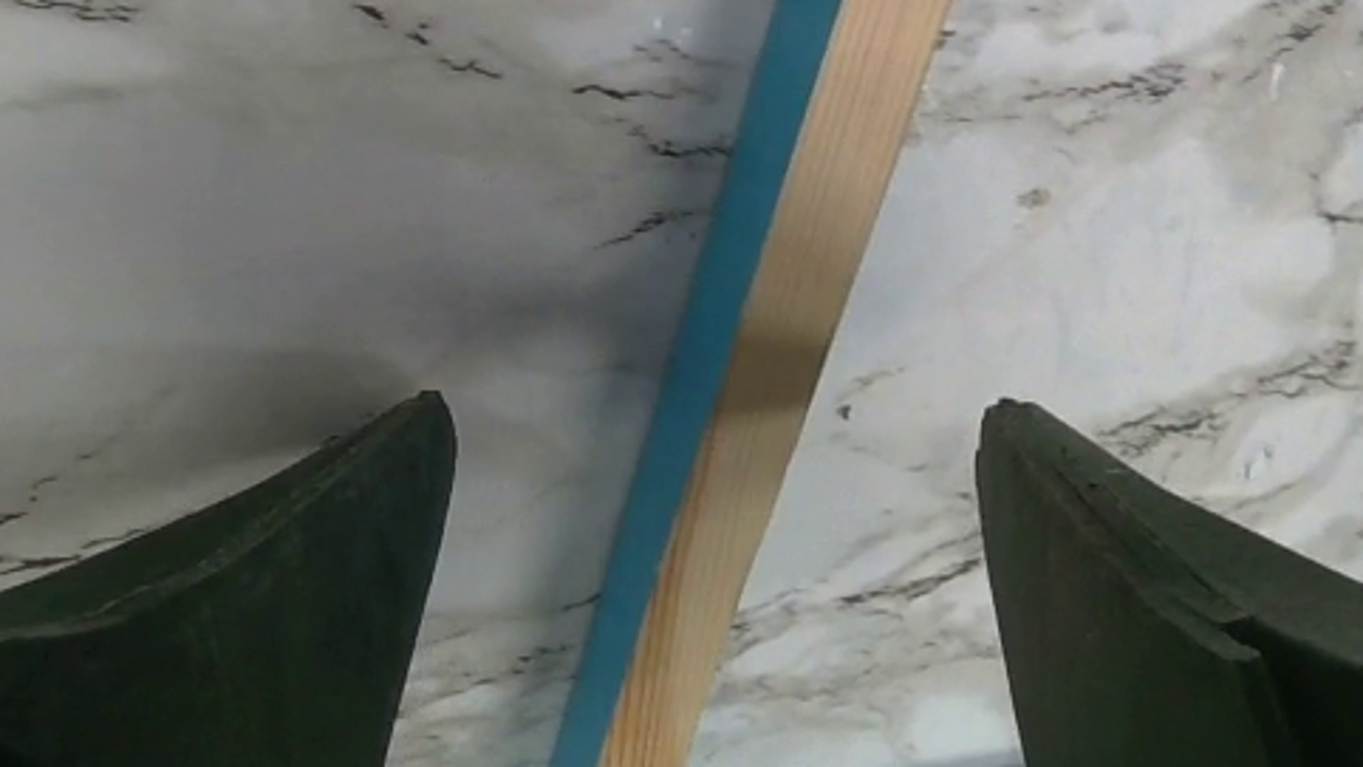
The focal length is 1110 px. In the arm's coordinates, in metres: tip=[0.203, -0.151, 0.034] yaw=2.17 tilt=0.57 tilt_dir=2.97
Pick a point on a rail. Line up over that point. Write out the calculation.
Rail: pixel (804, 250)
Spot straight below the gripper: (703, 405)
Error right in the picture ≈ 0.014 m
Error up in the picture ≈ 0.022 m
Picture right, in the arm's axes = (cos(yaw), sin(yaw)) = (cos(2.17), sin(2.17)) = (-0.564, 0.826)
Picture up, in the arm's axes = (-sin(yaw), cos(yaw)) = (-0.826, -0.564)
Move = error right × picture right + error up × picture up = 0.014 × (-0.564, 0.826) + 0.022 × (-0.826, -0.564) = (-0.026, -0.001) m
Target = tip + move = (0.203, -0.151) + (-0.026, -0.001) = (0.177, -0.152) m
Distance to move = √((-0.026)² + (-0.001)²) = 0.026 m
Lined up before moving (within 0.02 m)? 0.026 ≥ 0.02, so no
